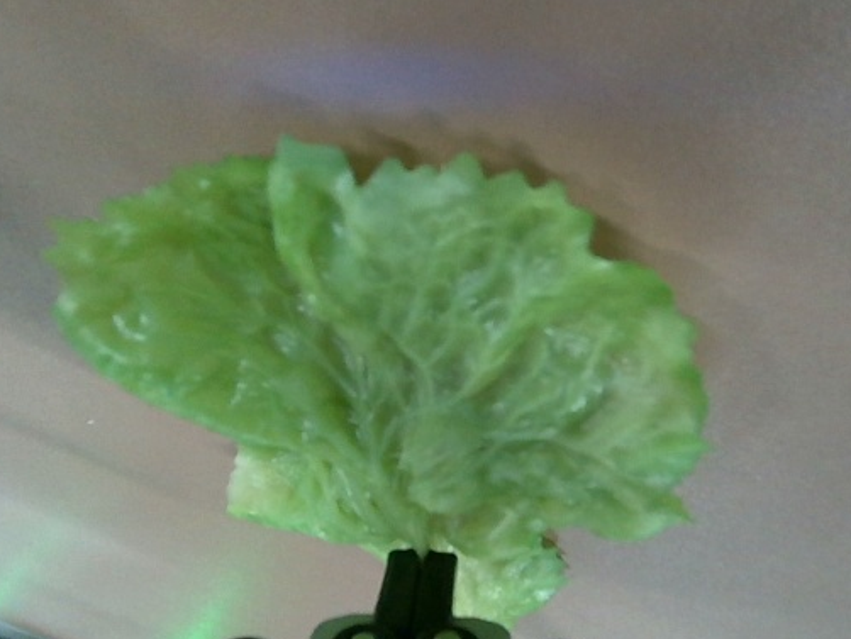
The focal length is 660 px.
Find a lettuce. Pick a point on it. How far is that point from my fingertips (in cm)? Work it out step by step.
Where the fingertips would meet: pixel (425, 592), depth ~ 16.4 cm
Lettuce: pixel (421, 360), depth ~ 11.1 cm
Forward = object depth - fingertip depth = 11.1 - 16.4 = -5.3 cm
Right of the fingertips ~ 0.3 cm
Down from the fingertips ~ -5.9 cm
Total distance = sqrt(forward**2 + right**2 + down**2) = sqrt((-5.3)**2 + 0.3**2 + (-5.9)**2) = 7.9 cm
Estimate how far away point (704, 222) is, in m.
0.091
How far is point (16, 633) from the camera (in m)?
0.443
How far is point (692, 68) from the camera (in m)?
0.078
